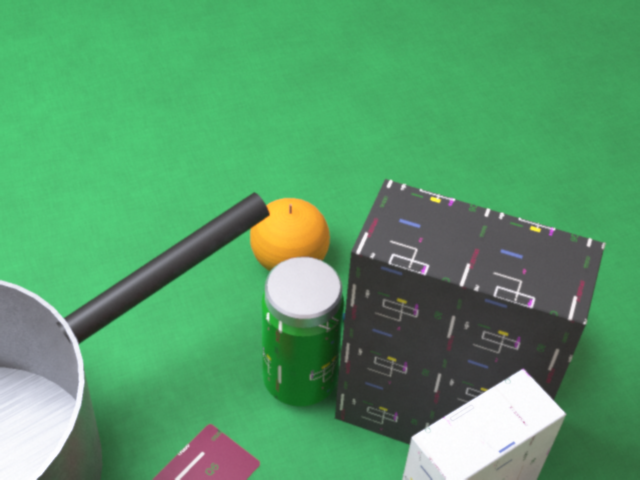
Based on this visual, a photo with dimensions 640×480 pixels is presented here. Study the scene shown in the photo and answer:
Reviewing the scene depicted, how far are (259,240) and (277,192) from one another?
0.11m

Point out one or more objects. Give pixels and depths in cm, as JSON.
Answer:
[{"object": "jar", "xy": [301, 331], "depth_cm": 68.5}]

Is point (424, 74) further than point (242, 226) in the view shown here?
Yes

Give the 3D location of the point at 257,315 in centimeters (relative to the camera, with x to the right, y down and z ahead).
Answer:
(-5.4, 6.5, 82.2)

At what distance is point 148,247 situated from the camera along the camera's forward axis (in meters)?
0.87

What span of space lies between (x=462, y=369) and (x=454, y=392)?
1.18 inches

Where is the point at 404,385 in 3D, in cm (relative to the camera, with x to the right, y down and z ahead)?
(6.1, 10.4, 68.8)

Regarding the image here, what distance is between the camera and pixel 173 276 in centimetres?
69.3

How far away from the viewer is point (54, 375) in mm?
756

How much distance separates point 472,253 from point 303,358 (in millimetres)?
169

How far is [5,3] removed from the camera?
43.07 inches

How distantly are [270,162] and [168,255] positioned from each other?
0.27 metres

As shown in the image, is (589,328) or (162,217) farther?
(162,217)

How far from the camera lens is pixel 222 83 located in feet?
3.34

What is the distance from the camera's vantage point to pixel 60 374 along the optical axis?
74.5 centimetres

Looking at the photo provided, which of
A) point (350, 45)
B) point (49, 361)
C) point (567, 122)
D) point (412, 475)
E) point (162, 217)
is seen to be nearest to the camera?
point (412, 475)

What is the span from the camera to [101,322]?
676mm

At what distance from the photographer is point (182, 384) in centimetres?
77.4
